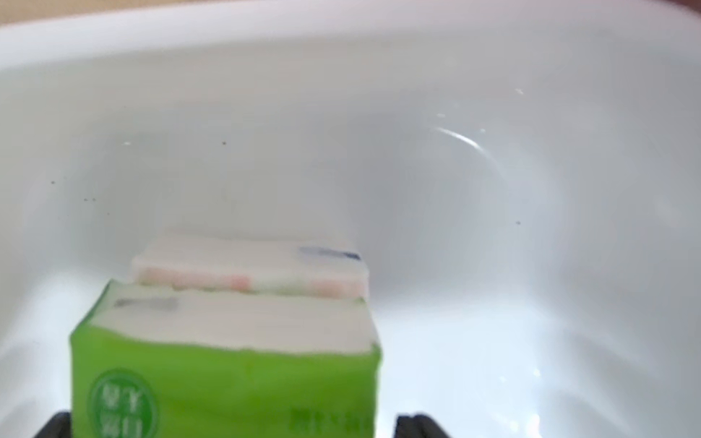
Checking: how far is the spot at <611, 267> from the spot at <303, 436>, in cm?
8.6
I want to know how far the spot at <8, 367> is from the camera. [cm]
11.5
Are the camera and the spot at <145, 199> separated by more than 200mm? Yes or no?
no
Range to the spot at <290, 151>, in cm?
12.6
